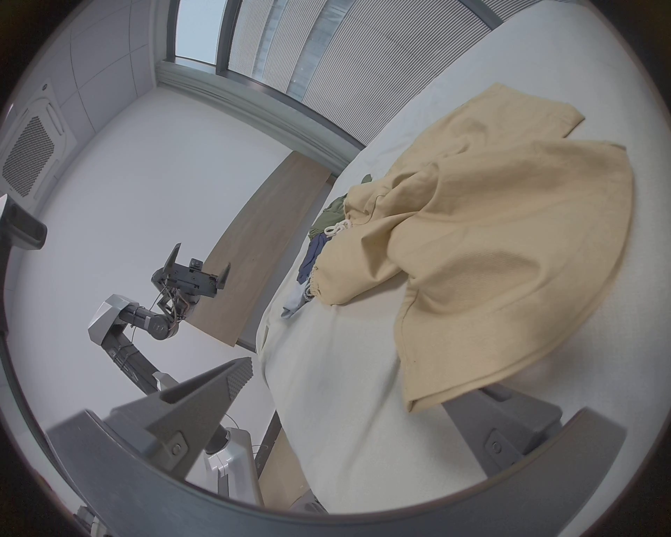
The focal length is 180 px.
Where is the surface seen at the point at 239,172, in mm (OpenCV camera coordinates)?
(-729, -733, 1186)

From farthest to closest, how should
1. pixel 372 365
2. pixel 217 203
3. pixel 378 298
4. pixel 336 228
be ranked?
1. pixel 217 203
2. pixel 336 228
3. pixel 378 298
4. pixel 372 365

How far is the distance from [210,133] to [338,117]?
3.647 ft

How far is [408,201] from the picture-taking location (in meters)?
0.188

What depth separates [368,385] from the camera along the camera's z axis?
0.159 m

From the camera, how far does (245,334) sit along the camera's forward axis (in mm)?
971

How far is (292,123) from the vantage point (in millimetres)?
1217

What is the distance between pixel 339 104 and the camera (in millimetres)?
1162

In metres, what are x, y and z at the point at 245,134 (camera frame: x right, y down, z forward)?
(-0.796, -1.197, 1.278)

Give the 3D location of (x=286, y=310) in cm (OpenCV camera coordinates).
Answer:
(-14.8, 12.6, 53.6)

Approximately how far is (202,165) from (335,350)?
158.4 cm

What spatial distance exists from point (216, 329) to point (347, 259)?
39.88 inches

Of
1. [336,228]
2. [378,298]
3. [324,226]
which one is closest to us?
[378,298]

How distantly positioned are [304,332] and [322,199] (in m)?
1.236

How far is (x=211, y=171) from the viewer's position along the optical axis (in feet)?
3.590

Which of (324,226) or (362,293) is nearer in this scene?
(362,293)

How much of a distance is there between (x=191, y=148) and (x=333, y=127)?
3.959ft

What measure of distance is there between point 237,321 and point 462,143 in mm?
1166

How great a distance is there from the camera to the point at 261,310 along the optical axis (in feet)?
3.428

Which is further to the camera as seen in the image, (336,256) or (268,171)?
(268,171)

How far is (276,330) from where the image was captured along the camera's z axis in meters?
0.592

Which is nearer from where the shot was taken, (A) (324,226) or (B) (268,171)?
(A) (324,226)

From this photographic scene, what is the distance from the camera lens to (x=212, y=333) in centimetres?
86.8
